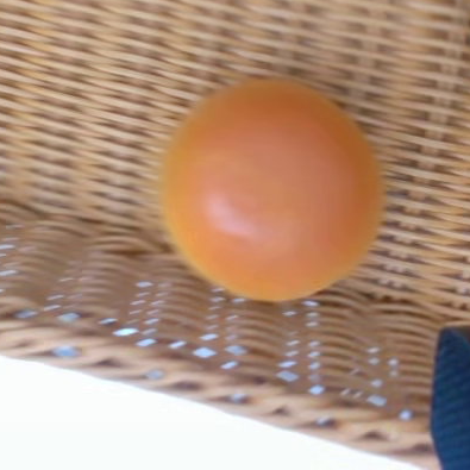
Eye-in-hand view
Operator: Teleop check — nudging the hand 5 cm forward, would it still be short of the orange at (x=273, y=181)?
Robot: yes
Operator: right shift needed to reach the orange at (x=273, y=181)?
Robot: yes
